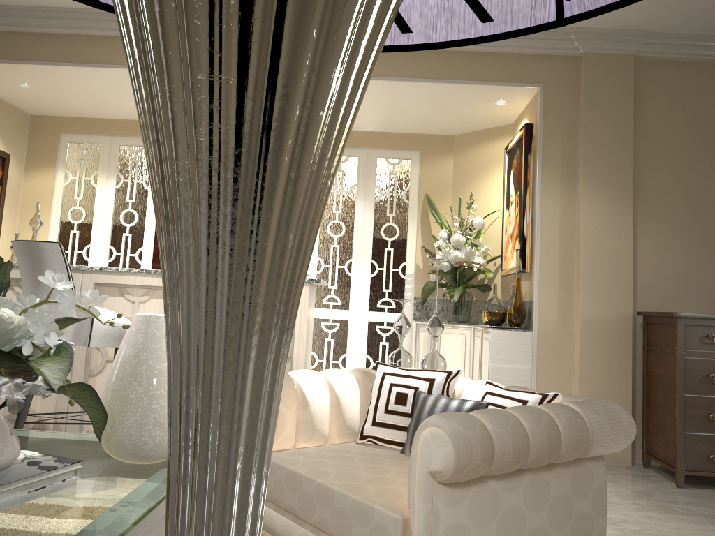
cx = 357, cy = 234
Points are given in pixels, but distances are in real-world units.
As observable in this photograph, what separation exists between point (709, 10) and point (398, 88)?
1.69 metres

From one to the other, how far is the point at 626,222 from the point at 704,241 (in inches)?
18.2

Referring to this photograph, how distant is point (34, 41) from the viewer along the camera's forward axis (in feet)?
12.1

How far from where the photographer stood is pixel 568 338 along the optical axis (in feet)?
11.1

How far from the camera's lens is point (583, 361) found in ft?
10.9

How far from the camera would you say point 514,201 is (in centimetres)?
385

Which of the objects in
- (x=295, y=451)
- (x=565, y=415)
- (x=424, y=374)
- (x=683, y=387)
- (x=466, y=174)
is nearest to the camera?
(x=565, y=415)

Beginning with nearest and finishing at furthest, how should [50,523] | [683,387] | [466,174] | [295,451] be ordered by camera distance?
[295,451] → [683,387] → [466,174] → [50,523]

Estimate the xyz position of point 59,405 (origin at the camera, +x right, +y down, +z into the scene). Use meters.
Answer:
(-1.44, 0.83, 2.99)

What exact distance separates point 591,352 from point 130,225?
3325mm

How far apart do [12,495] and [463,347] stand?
3.15 metres

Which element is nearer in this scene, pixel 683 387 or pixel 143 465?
pixel 683 387

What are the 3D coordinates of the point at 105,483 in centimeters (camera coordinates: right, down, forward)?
(-286, 282, 702)

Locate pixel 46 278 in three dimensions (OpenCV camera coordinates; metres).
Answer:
(-0.72, 0.10, 1.43)

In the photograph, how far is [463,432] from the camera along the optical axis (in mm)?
1173

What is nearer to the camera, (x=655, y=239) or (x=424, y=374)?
(x=424, y=374)

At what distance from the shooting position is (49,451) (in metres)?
6.54

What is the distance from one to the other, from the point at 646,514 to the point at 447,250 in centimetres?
205

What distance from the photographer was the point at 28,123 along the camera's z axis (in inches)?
187

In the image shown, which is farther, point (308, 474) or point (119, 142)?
point (119, 142)

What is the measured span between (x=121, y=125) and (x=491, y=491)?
426cm

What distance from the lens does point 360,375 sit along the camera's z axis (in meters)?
1.95

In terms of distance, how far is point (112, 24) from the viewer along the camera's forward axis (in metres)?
3.64
